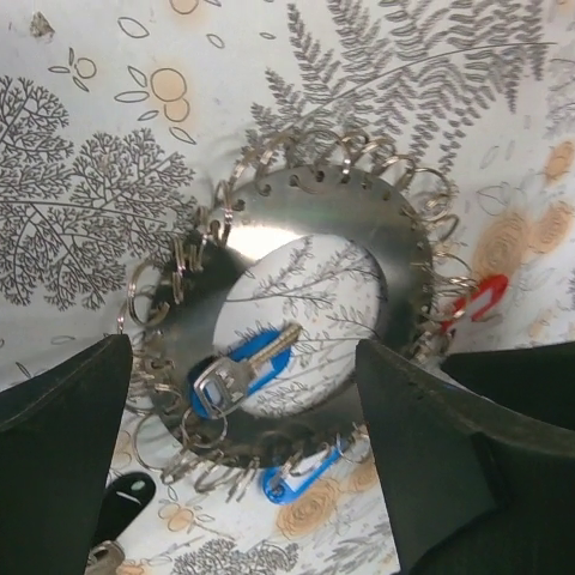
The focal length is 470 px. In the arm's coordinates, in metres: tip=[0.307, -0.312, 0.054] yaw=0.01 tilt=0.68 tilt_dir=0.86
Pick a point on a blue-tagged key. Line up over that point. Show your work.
Blue-tagged key: pixel (224, 380)
Spot straight below the gripper: (199, 309)
Offset right in the picture ~ 0.008 m
Offset up in the picture ~ -0.031 m
Picture right, in the arm's axes = (cos(yaw), sin(yaw)) = (cos(0.01), sin(0.01)) = (1.000, 0.010)
Picture up, in the arm's axes = (-sin(yaw), cos(yaw)) = (-0.010, 1.000)
Move = offset right * picture right + offset up * picture up = 0.008 * (1.000, 0.010) + (-0.031) * (-0.010, 1.000) = (0.008, -0.031) m
Target = tip + move = (0.307, -0.312) + (0.008, -0.031) = (0.315, -0.343) m
Length of the move = sqrt(0.008**2 + (-0.031)**2) = 0.032 m
Lined up before moving (within 0.02 m)? 0.032 >= 0.02, so no
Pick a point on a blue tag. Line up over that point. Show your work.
Blue tag: pixel (267, 336)
Spot straight below the gripper: (199, 309)
Offset right in the picture ~ 0.030 m
Offset up in the picture ~ -0.018 m
Picture right, in the arm's axes = (cos(yaw), sin(yaw)) = (cos(0.01), sin(0.01)) = (1.000, 0.010)
Picture up, in the arm's axes = (-sin(yaw), cos(yaw)) = (-0.010, 1.000)
Move = offset right * picture right + offset up * picture up = 0.030 * (1.000, 0.010) + (-0.018) * (-0.010, 1.000) = (0.030, -0.018) m
Target = tip + move = (0.307, -0.312) + (0.030, -0.018) = (0.337, -0.330) m
Length of the move = sqrt(0.030**2 + (-0.018)**2) = 0.035 m
Lined up before moving (within 0.02 m)? 0.035 >= 0.02, so no
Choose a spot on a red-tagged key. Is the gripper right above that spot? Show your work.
Red-tagged key: pixel (490, 292)
Spot straight below the gripper: (199, 309)
Offset right in the picture ~ 0.170 m
Offset up in the picture ~ -0.023 m (as if seen from straight overhead; perspective puts the point's pixel above the landing spot)
Picture right, in the arm's axes = (cos(yaw), sin(yaw)) = (cos(0.01), sin(0.01)) = (1.000, 0.010)
Picture up, in the arm's axes = (-sin(yaw), cos(yaw)) = (-0.010, 1.000)
Move = offset right * picture right + offset up * picture up = 0.170 * (1.000, 0.010) + (-0.023) * (-0.010, 1.000) = (0.170, -0.021) m
Target = tip + move = (0.307, -0.312) + (0.170, -0.021) = (0.477, -0.333) m
Length of the move = sqrt(0.170**2 + (-0.021)**2) = 0.171 m
Lined up (within 0.02 m)? 0.171 >= 0.02, so no
